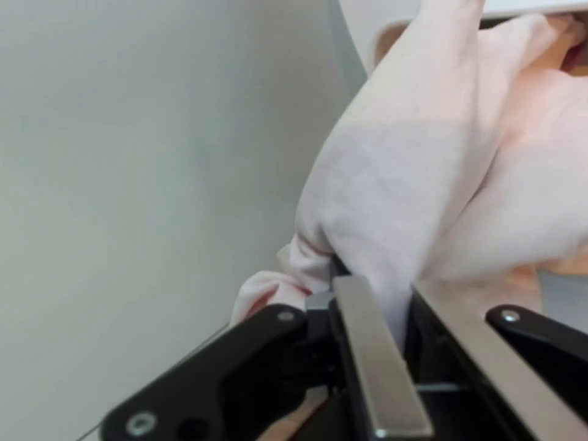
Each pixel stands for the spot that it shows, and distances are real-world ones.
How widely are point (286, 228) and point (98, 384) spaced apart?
1.285 ft

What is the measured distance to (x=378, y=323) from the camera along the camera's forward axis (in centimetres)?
10.9

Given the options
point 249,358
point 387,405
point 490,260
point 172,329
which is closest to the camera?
point 387,405

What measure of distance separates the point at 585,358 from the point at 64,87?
53.9 centimetres

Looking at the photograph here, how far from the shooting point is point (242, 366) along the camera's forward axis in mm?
97

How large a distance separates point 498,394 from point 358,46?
19.59 inches

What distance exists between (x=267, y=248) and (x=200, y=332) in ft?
0.614

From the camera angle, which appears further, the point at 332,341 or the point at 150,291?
the point at 150,291

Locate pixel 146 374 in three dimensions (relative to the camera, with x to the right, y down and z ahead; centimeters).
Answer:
(-22.3, 23.3, 67.3)

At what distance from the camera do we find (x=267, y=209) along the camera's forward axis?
2.591ft

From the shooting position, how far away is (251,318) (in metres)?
0.117

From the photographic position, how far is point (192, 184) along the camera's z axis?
2.199ft

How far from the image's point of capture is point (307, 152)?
0.787m

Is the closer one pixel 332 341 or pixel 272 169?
pixel 332 341

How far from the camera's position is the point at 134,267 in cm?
62.1

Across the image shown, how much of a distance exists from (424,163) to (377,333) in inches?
2.57

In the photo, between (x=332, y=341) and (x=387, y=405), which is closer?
(x=387, y=405)

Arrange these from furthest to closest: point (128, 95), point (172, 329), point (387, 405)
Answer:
point (172, 329), point (128, 95), point (387, 405)

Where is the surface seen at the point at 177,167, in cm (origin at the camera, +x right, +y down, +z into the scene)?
(-16.8, -7.6, 64.3)

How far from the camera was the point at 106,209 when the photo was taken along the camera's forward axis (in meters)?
0.570

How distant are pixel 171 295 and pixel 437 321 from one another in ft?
2.002

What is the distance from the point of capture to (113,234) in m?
0.586

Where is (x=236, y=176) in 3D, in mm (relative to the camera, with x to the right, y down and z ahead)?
(-93, -71, 731)
